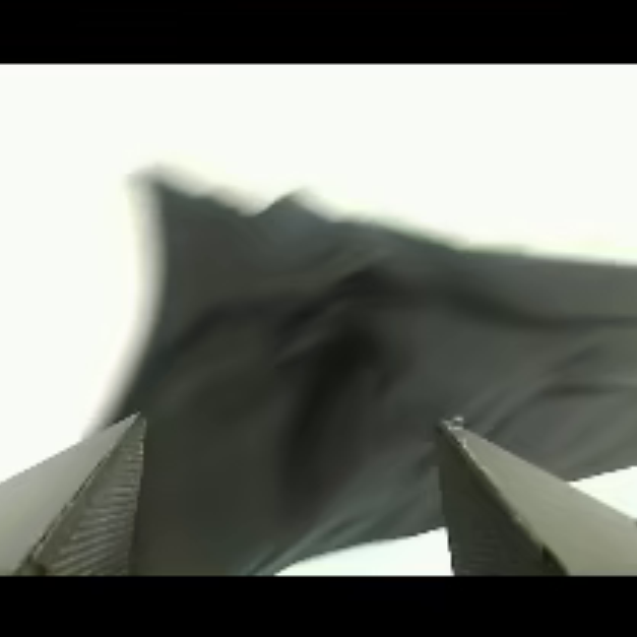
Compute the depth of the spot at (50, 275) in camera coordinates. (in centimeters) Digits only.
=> 20.9
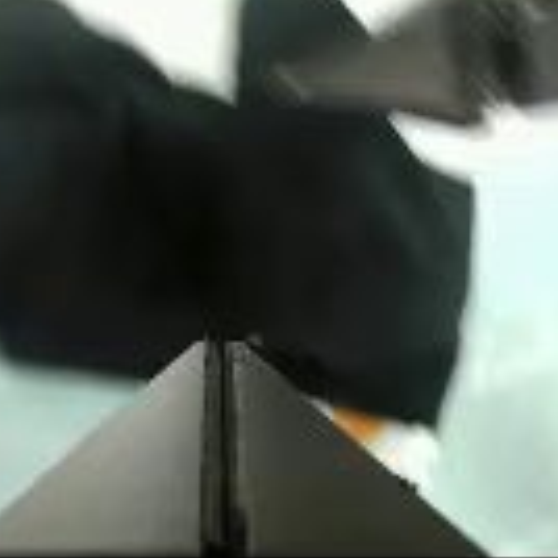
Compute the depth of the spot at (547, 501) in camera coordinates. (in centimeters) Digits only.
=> 62.9
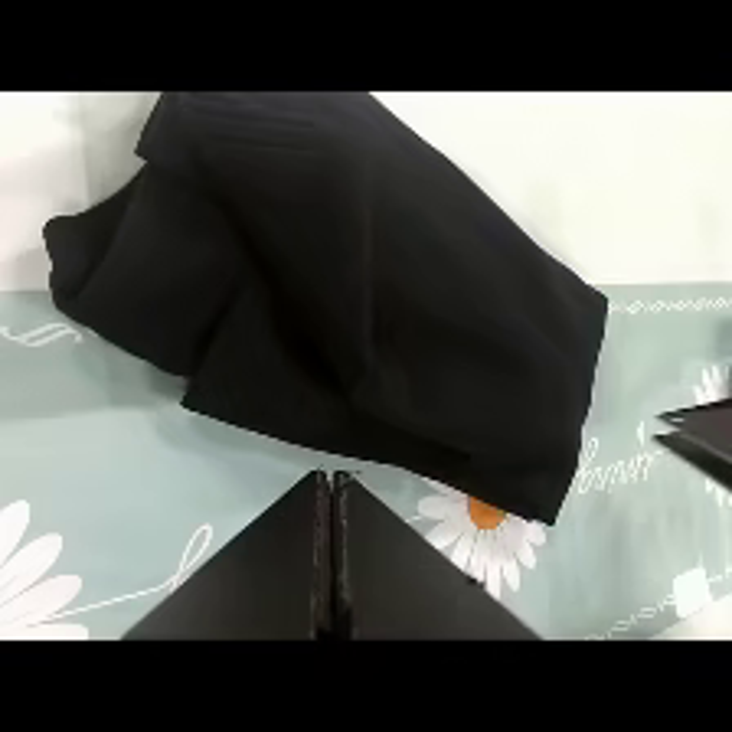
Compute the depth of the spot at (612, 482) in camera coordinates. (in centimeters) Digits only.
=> 56.3
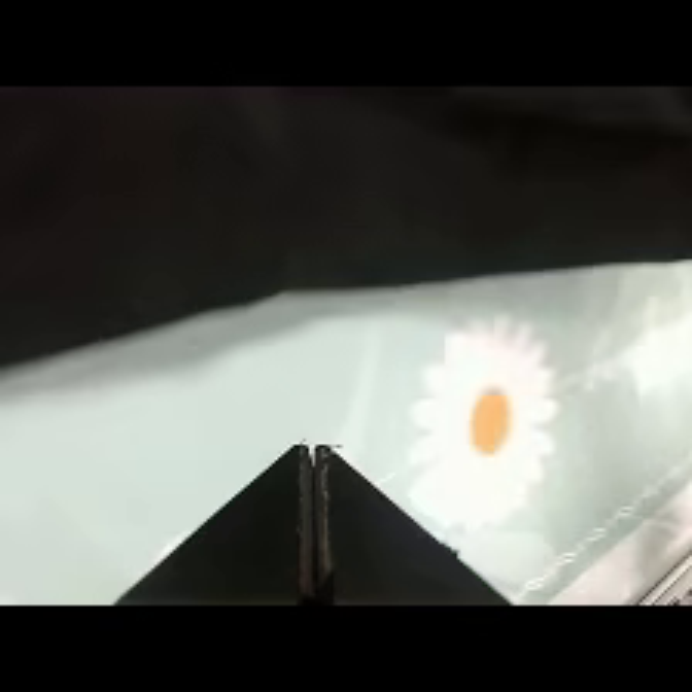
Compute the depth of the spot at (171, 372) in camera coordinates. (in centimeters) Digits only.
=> 29.3
